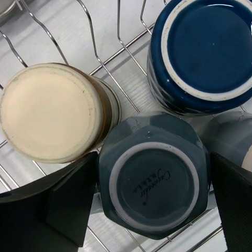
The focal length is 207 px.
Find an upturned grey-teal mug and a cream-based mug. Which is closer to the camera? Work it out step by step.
Upturned grey-teal mug: pixel (152, 183), depth ≈ 10.7 cm
Cream-based mug: pixel (48, 110), depth ≈ 12.9 cm
Comparison: 10.7 < 12.9
Closer: upturned grey-teal mug
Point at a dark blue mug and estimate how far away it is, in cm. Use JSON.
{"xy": [210, 49], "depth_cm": 13.1}
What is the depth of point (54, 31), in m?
0.24
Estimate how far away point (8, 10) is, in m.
0.21
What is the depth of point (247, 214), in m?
0.09
